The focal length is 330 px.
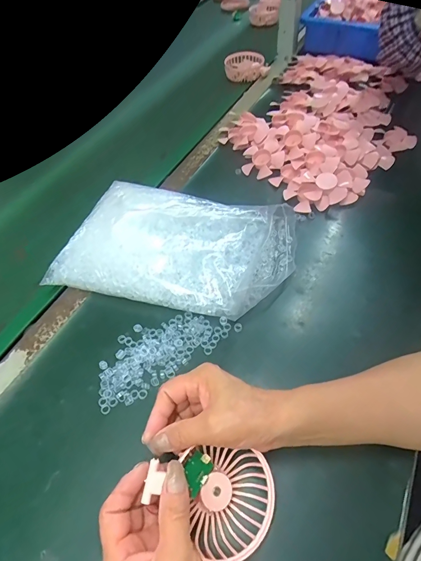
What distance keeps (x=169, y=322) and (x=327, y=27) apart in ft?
2.63

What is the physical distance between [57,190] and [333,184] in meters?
0.48

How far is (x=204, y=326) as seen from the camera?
396 millimetres

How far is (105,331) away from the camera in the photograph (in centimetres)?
40.0

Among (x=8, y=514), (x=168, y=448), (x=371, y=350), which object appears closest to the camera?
(x=168, y=448)

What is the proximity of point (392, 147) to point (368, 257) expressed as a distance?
0.27 meters

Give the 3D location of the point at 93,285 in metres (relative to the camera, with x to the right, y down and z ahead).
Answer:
(-0.146, 0.006, 0.414)

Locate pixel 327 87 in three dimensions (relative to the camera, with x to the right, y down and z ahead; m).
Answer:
(0.245, -0.405, 0.695)

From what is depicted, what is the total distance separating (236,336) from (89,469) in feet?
0.66

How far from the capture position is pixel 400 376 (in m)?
0.29

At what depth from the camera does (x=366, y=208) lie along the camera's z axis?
50.5 cm

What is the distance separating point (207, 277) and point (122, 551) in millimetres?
270

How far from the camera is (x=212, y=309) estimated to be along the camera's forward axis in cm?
39.2

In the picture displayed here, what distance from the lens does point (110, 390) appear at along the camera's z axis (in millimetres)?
355

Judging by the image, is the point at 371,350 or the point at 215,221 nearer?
the point at 371,350

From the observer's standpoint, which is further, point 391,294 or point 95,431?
point 391,294

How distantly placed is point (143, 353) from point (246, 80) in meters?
0.70

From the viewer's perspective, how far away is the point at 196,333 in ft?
1.28

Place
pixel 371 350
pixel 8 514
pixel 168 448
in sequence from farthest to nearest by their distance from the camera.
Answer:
pixel 371 350 > pixel 8 514 > pixel 168 448

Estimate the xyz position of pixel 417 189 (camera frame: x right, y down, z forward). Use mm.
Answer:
(325, -143, 521)

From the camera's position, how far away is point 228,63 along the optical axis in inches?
31.09

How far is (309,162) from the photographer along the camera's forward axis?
54.5cm

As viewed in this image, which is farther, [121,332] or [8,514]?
[121,332]
